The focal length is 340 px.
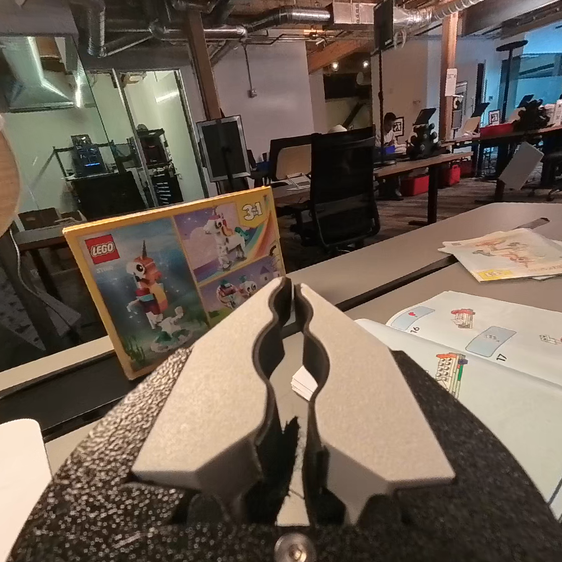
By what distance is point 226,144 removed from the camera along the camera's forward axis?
6.558 feet

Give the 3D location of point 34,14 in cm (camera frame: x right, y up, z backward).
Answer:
(-248.2, 265.3, -384.7)

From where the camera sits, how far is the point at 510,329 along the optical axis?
28.7 centimetres

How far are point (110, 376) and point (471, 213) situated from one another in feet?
2.417

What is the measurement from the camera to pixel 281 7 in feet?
17.564

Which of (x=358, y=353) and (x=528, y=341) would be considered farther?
(x=528, y=341)

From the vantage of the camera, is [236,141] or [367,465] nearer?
[367,465]

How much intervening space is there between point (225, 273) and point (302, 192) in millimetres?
2083

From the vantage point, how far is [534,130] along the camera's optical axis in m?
3.705

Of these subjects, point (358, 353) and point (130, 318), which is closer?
point (358, 353)

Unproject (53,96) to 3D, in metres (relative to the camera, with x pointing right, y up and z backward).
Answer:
(-3.200, 2.546, -5.219)

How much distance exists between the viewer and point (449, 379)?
0.208 m

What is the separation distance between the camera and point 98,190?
2.818m

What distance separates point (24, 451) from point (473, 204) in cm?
504.0

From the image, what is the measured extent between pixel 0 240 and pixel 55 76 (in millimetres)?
6203

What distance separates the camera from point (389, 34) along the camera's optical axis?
2956 millimetres

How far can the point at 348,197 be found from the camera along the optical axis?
2246 millimetres
